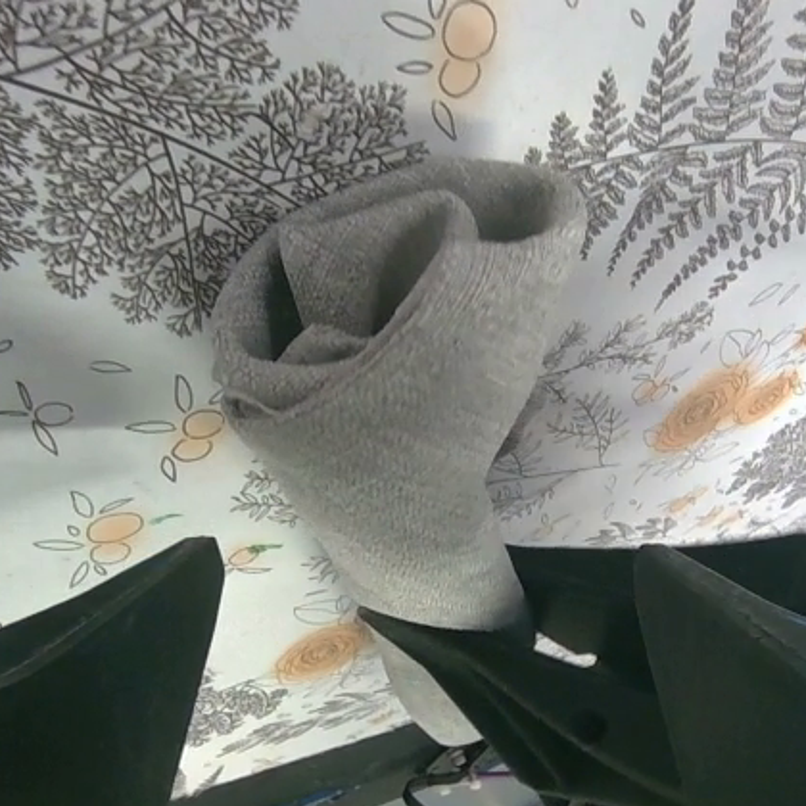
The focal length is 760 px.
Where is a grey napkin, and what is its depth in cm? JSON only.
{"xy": [394, 327], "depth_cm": 11.8}
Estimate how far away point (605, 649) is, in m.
0.223
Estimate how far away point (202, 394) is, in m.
0.161
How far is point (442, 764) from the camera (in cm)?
49.3
